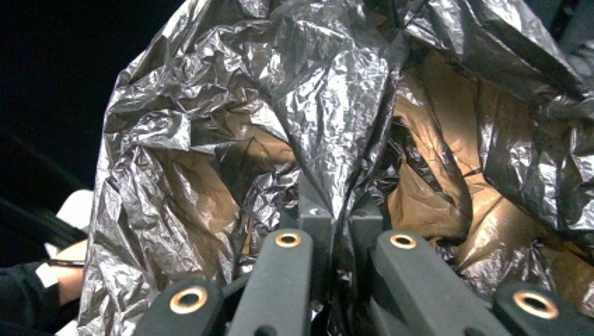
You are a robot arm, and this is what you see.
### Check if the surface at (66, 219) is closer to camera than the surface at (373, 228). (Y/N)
N

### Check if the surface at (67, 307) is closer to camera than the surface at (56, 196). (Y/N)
Y

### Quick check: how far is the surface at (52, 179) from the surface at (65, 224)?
0.20 m

